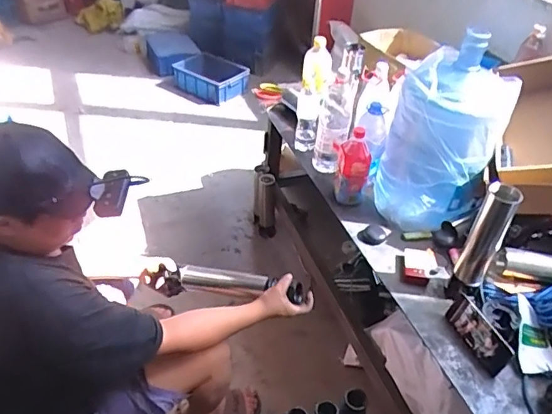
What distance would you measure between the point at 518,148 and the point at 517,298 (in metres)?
0.495

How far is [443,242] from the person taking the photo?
127.5 cm

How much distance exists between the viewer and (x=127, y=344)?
960 millimetres

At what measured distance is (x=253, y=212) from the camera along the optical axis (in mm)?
2221

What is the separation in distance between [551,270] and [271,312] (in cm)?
63.7

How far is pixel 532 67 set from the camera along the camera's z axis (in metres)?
1.353

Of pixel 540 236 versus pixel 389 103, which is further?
pixel 389 103

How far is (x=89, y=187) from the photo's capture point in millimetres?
866

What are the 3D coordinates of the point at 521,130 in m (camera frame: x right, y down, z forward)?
(0.686, -0.215, 1.383)

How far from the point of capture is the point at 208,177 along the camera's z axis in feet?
8.513

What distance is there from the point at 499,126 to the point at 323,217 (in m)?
1.097

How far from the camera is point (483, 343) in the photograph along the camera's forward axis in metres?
1.009

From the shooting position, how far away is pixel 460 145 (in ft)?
3.907

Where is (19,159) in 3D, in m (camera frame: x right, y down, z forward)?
(-0.416, -0.078, 0.801)

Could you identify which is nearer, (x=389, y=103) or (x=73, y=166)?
(x=73, y=166)

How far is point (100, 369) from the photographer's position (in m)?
0.975

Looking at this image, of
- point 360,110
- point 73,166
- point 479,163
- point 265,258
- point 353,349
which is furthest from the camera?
point 265,258

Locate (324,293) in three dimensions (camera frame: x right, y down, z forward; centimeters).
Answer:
(18.3, 32.4, 186.0)

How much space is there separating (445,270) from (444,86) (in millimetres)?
445

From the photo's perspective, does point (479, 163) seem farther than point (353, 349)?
No

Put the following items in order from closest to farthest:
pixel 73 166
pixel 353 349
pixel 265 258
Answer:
pixel 73 166, pixel 353 349, pixel 265 258

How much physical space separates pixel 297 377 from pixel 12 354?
1.000 m

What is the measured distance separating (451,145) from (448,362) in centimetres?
51.1
